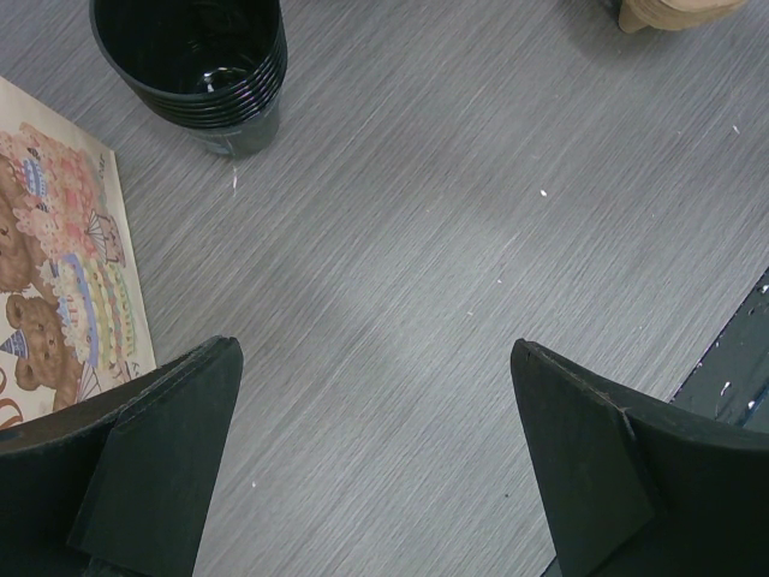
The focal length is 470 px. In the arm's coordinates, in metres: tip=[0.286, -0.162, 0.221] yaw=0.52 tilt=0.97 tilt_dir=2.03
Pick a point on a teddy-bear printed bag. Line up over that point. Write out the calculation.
Teddy-bear printed bag: at (73, 321)
Going straight down, the gripper lands at: (352, 339)
Gap right in the picture ≈ -0.150 m
Gap up in the picture ≈ 0.010 m
Picture right, in the arm's axes = (cos(yaw), sin(yaw)) = (cos(0.52), sin(0.52)) = (0.868, 0.497)
Picture up, in the arm's axes = (-sin(yaw), cos(yaw)) = (-0.497, 0.868)
Move = gap right * picture right + gap up * picture up = -0.150 * (0.868, 0.497) + 0.010 * (-0.497, 0.868) = (-0.135, -0.066) m
New position = tip + move = (0.286, -0.162) + (-0.135, -0.066) = (0.151, -0.228) m
Distance to move = sqrt((-0.135)^2 + (-0.066)^2) = 0.150 m
Lined up to begin with (within 0.02 m)? 0.150 >= 0.02, so no
